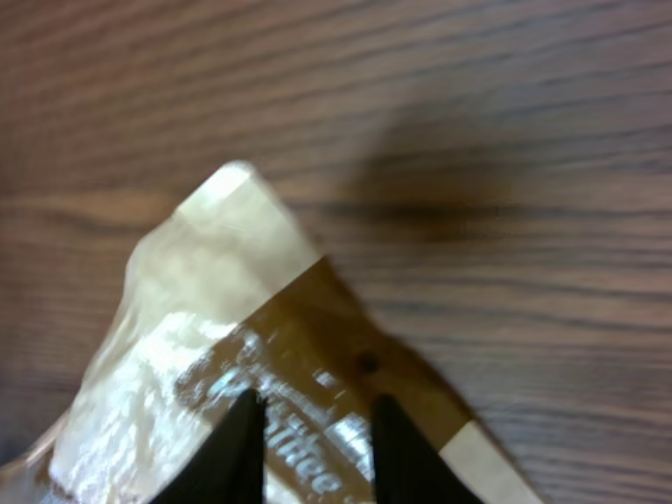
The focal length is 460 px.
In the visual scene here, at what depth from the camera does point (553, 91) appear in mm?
125

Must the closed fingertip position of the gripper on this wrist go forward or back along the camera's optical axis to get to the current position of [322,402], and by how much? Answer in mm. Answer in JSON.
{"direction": "forward", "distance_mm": 50}

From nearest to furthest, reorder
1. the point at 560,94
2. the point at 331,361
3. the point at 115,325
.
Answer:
the point at 560,94
the point at 331,361
the point at 115,325

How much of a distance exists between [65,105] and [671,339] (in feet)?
0.696

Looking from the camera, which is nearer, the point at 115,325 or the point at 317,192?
the point at 317,192

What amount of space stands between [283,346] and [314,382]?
15mm

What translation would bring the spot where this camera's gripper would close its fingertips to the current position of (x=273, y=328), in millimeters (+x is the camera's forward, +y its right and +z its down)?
(51, -19, -10)

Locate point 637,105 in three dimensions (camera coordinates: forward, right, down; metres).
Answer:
(0.121, 0.081, -0.039)

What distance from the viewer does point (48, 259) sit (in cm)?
17.7

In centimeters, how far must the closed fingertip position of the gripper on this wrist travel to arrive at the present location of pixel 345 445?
5.7

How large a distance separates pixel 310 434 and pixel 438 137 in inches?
3.97

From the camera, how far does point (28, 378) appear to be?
0.191 metres

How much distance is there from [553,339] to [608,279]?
0.076ft

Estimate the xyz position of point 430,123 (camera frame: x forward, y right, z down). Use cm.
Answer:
(13.4, 2.8, -3.8)

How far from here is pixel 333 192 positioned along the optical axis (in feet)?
0.474

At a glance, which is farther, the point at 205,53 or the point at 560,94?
the point at 205,53

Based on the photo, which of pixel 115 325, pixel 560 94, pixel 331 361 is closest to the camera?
pixel 560 94

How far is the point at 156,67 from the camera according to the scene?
0.498 ft

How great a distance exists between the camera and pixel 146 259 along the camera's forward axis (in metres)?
0.157

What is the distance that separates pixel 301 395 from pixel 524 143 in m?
0.101

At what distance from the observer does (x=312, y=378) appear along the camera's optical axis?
0.145 m

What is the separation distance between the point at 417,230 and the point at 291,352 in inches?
2.18

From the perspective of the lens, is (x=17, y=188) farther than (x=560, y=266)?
Yes

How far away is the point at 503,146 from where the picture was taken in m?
0.131

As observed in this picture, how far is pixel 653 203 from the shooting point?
124 millimetres

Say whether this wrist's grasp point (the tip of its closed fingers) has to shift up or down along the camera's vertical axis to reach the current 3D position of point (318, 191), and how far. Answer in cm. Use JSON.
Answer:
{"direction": "up", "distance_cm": 5.4}

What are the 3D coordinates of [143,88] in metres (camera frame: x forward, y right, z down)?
(0.154, -0.066, -0.056)
